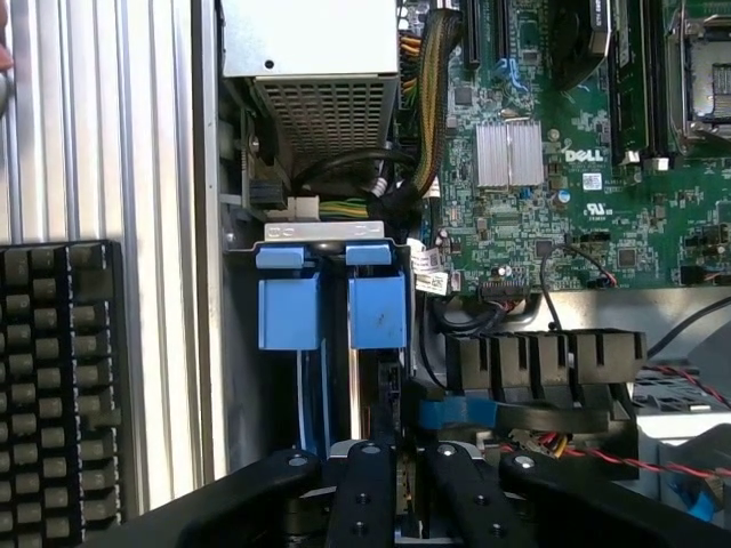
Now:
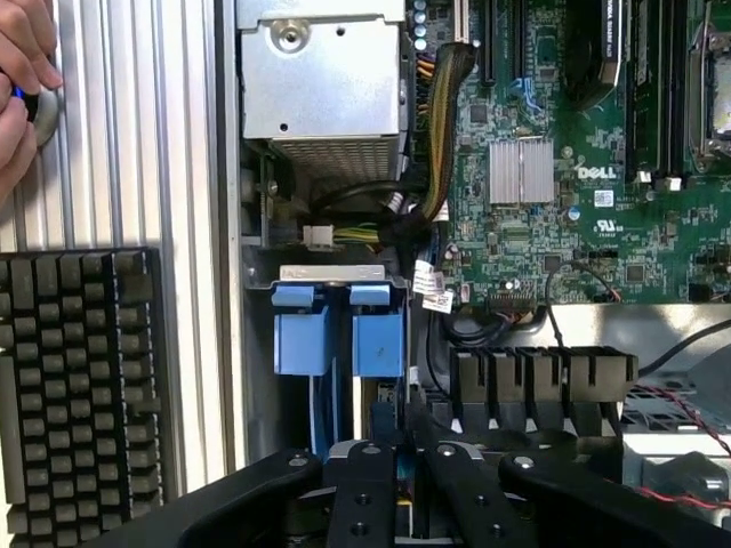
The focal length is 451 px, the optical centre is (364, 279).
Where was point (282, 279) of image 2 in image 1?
[267, 239]
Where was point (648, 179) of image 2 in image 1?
[636, 159]
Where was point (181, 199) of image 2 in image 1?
[145, 189]
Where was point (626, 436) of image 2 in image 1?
[640, 419]
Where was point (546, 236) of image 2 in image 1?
[536, 221]
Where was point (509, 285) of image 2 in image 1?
[502, 272]
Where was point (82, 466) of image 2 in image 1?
[25, 493]
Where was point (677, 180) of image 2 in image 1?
[665, 160]
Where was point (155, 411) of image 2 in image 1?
[115, 425]
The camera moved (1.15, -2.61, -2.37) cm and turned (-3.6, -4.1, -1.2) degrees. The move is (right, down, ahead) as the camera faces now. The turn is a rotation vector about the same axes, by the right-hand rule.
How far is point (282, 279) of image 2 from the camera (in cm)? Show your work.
Same point in image 1: (267, 239)
Lens distortion: small
Corrected for the turn = (267, 239) rotated by (3.6, 4.1, 1.2) degrees = (301, 209)
Shift in y = 209 - 279 = -70 px
Pixels from centre = 209 - 279 = -70 px
Depth = (focal length × move down - pixels from centre × move ahead) / shift = (451 × (-2.61) - (-70) × (-2.37)) / (-70) = (-1177.11 - 165.9) / (-70) = -1343.01 / (-70) = 19.2 cm
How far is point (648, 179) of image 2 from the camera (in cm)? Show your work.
Same point in image 1: (636, 159)
Lens distortion: small
Corrected for the turn = (636, 159) rotated by (3.6, 4.1, 1.2) degrees = (691, 128)
Shift in y = 128 - 179 = -51 px
Pixels from centre = 128 - 279 = -151 px
Depth = (focal length × move down - pixels from centre × move ahead) / shift = (451 × (-2.61) - (-151) × (-2.37)) / (-51) = (-1177.11 - 357.87) / (-51) = -1534.98 / (-51) = 30.1 cm
